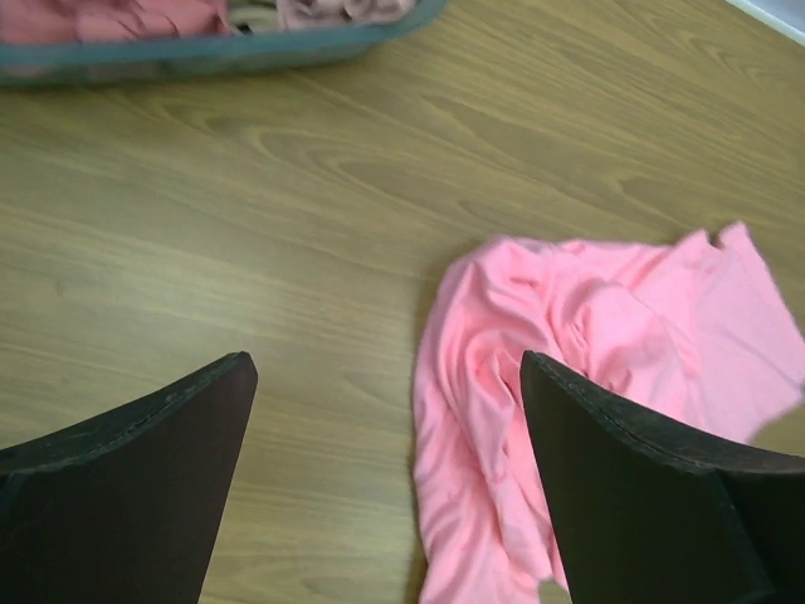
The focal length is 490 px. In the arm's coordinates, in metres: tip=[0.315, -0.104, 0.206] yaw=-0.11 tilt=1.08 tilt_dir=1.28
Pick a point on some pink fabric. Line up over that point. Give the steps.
Pink fabric: pixel (29, 22)
Where the gripper would land: (308, 377)
Error right in the image ≈ -0.158 m
Error up in the image ≈ 0.185 m
Image right, in the arm's axes = (cos(yaw), sin(yaw)) = (cos(-0.11), sin(-0.11)) = (0.994, -0.110)
Image up, in the arm's axes = (-sin(yaw), cos(yaw)) = (0.110, 0.994)
Move = error right · image right + error up · image up = -0.158 · (0.994, -0.110) + 0.185 · (0.110, 0.994) = (-0.137, 0.201) m
Target = tip + move = (0.315, -0.104) + (-0.137, 0.201) = (0.178, 0.097) m
Length of the move = √((-0.137)² + 0.201²) = 0.243 m
Lined up before moving (within 0.02 m)? 0.243 ≥ 0.02, so no
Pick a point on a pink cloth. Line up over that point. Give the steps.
Pink cloth: pixel (683, 327)
Where the gripper would land: (308, 377)
Error right in the image ≈ 0.327 m
Error up in the image ≈ 0.043 m
Image right, in the arm's axes = (cos(yaw), sin(yaw)) = (cos(-0.11), sin(-0.11)) = (0.994, -0.110)
Image up, in the arm's axes = (-sin(yaw), cos(yaw)) = (0.110, 0.994)
Move = error right · image right + error up · image up = 0.327 · (0.994, -0.110) + 0.043 · (0.110, 0.994) = (0.330, 0.007) m
Target = tip + move = (0.315, -0.104) + (0.330, 0.007) = (0.645, -0.097) m
Length of the move = √(0.330² + 0.007²) = 0.330 m
Lined up before moving (within 0.02 m)? 0.330 ≥ 0.02, so no
